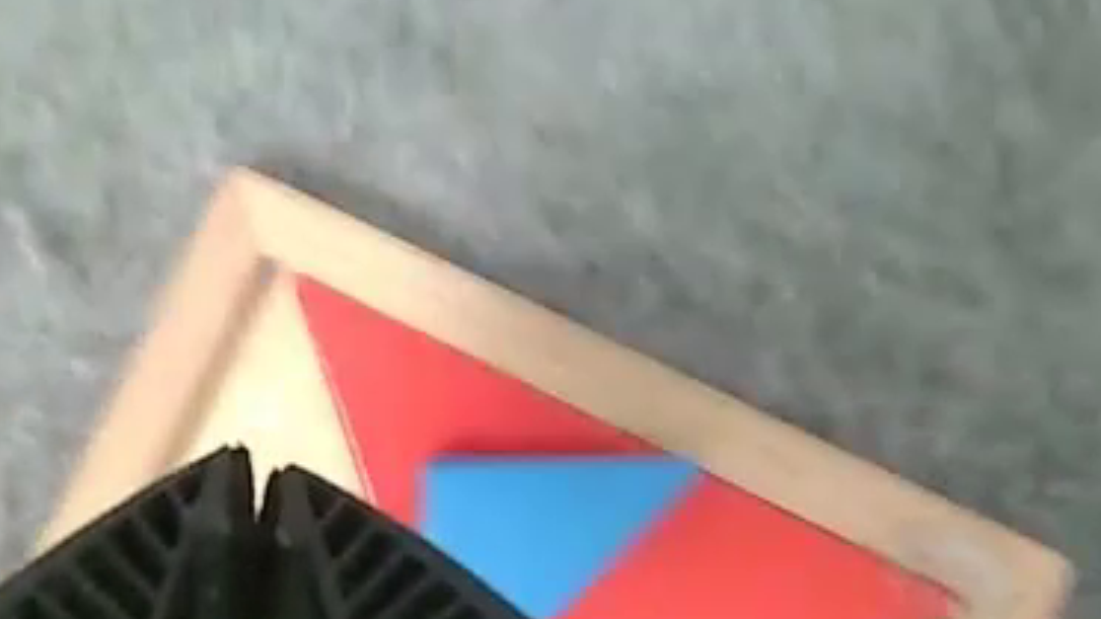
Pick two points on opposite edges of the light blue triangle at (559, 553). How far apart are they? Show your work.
Actual size ≈ 2.0 cm
Opposite edges: (559, 457), (559, 611)
Apparent size = 611 - 457 = 154 px
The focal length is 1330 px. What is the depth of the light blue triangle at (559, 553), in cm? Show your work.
Distance from the camera = focal length · actual size / apparent size = 1330 · 2.0 / 154 = 17.3 cm
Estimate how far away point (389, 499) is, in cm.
17.6
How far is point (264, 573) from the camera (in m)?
0.124
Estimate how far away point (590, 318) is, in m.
0.182
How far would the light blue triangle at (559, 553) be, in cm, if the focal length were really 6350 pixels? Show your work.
Distance from the camera = focal length · actual size / apparent size = 6350 · 2.0 / 154 = 82.5 cm
